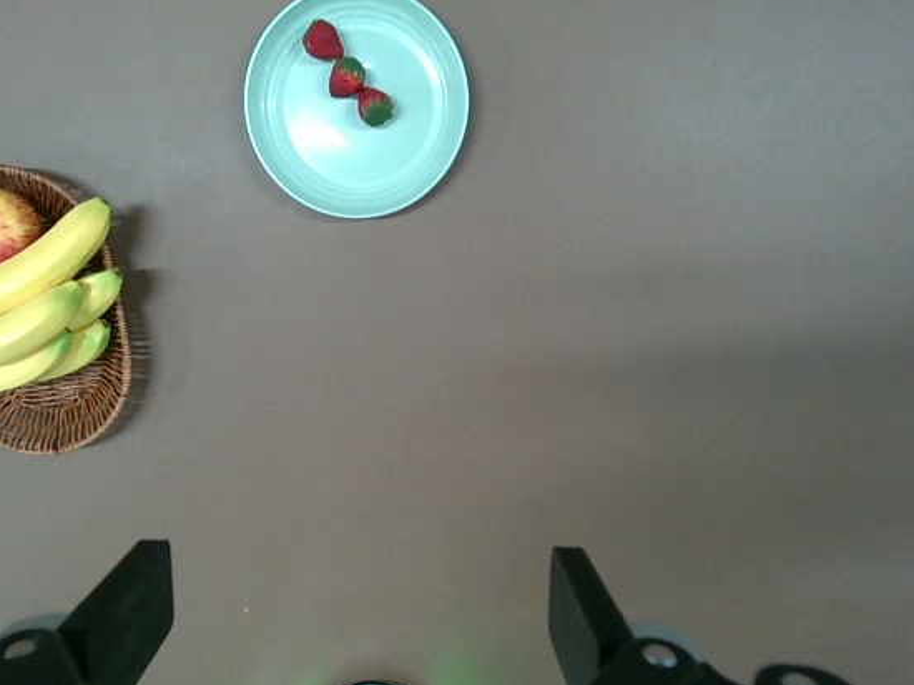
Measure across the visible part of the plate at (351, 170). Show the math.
Real size ~ 19.8 cm
Edge pixels: (245, 99), (467, 99)
Size in the image = 467 - 245 = 222 px
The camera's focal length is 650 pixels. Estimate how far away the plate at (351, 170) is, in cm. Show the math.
Distance from the camera = focal length * real size / size in the image = 650 * 19.8 / 222 = 58.0 cm
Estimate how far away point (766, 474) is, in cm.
65.6
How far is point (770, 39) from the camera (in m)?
0.57
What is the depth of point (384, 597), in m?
0.70
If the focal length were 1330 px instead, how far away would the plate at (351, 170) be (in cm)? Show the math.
Distance from the camera = focal length * real size / size in the image = 1330 * 19.8 / 222 = 118.6 cm
